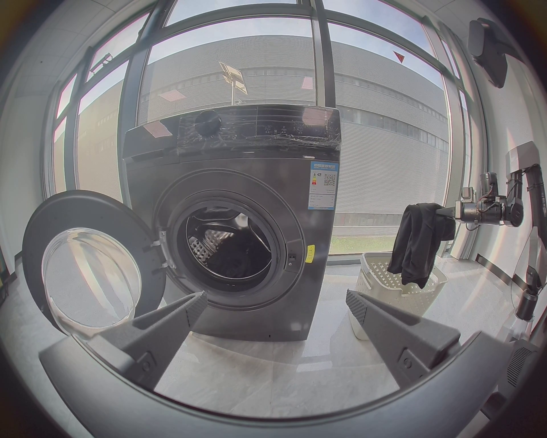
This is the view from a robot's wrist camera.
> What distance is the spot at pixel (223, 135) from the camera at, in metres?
It's about 0.282 m away.
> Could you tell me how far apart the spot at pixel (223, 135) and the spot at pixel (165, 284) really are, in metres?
approx 0.475 m
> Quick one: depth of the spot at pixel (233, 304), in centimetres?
Close to 45.4 cm.
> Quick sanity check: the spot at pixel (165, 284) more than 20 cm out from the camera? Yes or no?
Yes.
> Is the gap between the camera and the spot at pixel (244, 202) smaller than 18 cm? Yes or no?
No.
